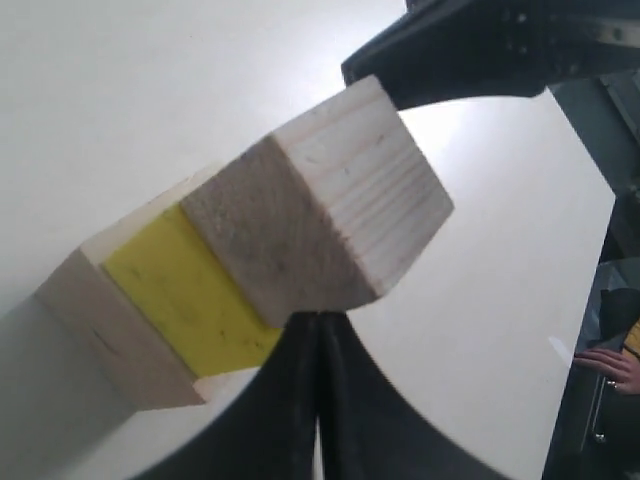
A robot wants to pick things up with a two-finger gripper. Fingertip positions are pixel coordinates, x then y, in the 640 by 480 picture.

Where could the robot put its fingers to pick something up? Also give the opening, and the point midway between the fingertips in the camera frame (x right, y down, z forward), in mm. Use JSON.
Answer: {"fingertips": [[271, 98], [378, 305]], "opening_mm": 75, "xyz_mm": [2, -5, 157]}

